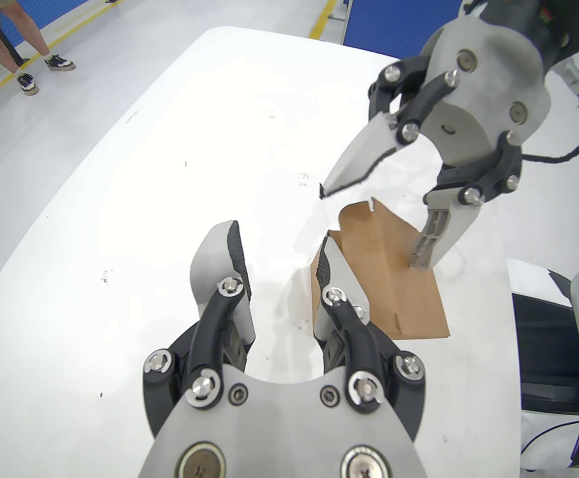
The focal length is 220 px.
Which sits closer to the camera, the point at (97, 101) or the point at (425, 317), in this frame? point at (425, 317)
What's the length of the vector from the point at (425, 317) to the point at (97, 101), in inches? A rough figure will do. 83
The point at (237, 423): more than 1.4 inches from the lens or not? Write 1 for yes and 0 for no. 1
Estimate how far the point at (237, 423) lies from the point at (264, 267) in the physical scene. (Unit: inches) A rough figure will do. 8
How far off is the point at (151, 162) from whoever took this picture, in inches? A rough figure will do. 12
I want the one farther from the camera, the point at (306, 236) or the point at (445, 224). point at (306, 236)
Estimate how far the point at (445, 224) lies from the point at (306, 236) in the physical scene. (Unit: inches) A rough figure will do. 6
